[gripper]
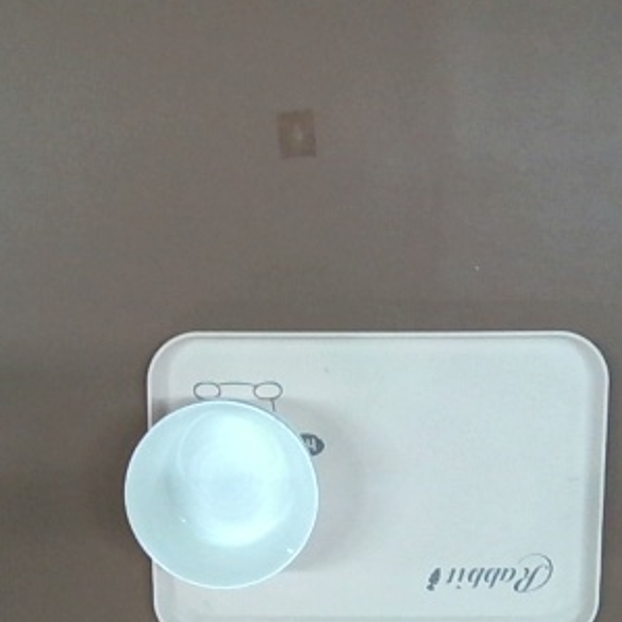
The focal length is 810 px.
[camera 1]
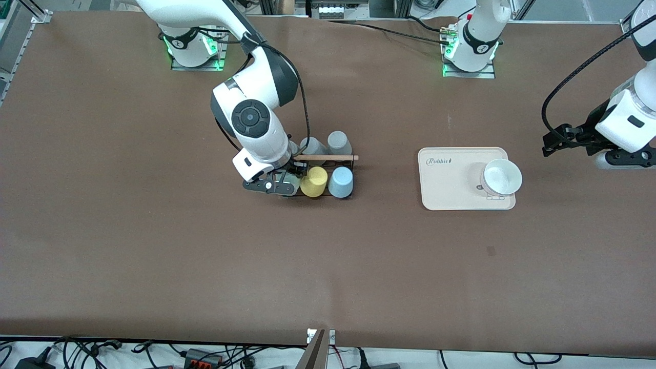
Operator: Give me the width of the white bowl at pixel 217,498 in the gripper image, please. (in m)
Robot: 0.118 meters
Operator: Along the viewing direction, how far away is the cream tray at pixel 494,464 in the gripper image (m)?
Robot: 0.547 meters
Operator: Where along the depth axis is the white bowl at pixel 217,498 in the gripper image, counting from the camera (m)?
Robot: 0.536 meters
